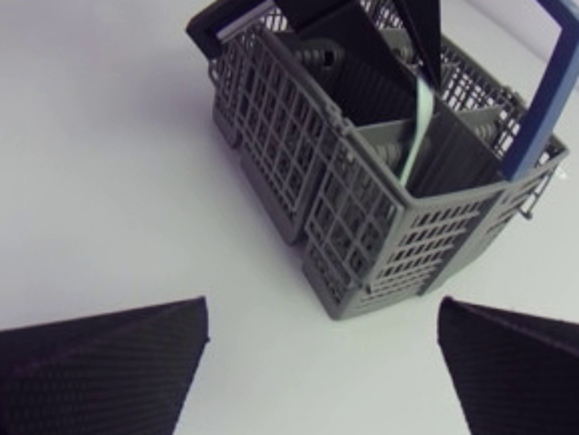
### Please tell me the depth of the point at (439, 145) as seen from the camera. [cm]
25.6 cm

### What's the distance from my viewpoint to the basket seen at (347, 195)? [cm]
22.6 cm

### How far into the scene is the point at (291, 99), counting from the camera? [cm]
24.6 cm

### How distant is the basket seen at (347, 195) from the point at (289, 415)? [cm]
12.4 cm

